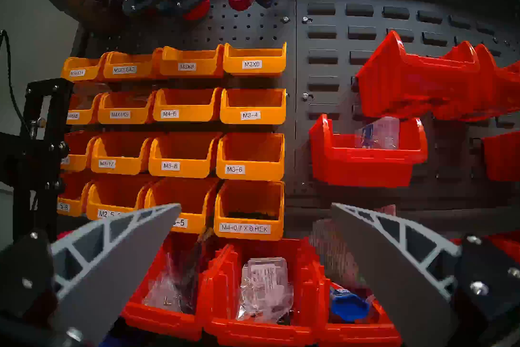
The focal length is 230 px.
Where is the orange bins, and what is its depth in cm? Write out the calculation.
Location: (181, 111)
Edge pixels: (153, 106), (218, 104)
Span in the image = sqrt((218 - 153)^2 + (106 - 104)^2) = 65 px
Real span ≈ 9.7 cm
Distance from the camera = focal length * real span / span in the image = 230 * 9.7 / 65 = 34.3 cm
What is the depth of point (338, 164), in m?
0.228
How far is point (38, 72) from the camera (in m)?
0.547
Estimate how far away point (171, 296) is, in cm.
27.1
